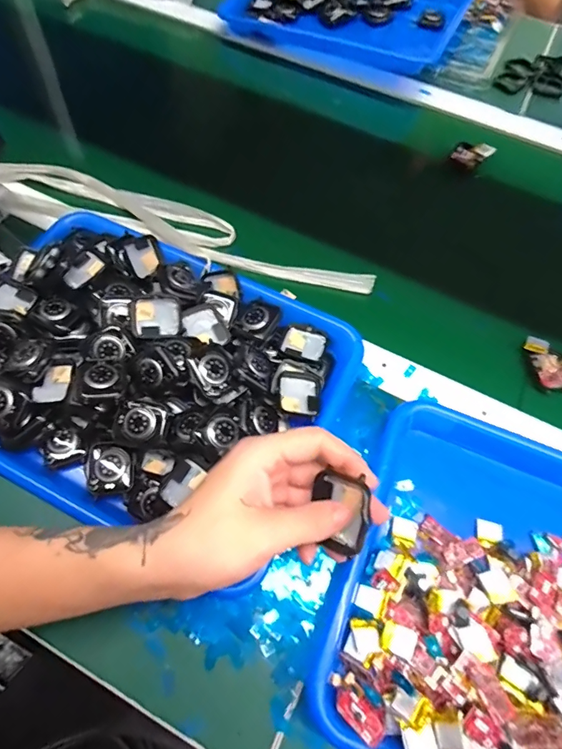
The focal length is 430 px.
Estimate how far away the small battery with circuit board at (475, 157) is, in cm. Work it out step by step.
Edges: (450, 153), (494, 153)
True span ~ 5.6 cm
Span in the image = 494 - 450 = 44 px
Depth = focal length * true span / span in the image = 430 * 5.6 / 44 = 54.7 cm
